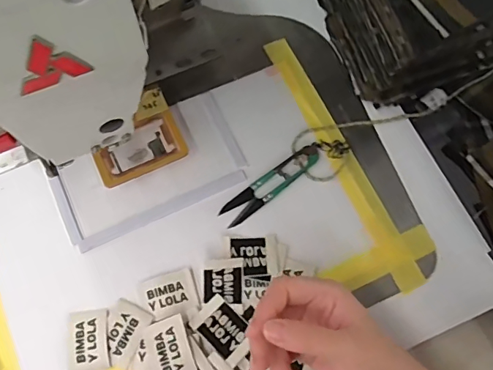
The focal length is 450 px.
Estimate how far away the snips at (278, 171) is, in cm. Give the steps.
Endpoints: (229, 226), (319, 154)
Physical size ≈ 10.4 cm
Apparent size = √((319 − 229)² + (226 − 154)²) = 115 px
Depth = focal length × physical size / apparent size = 450 × 10.4 / 115 = 40.7 cm
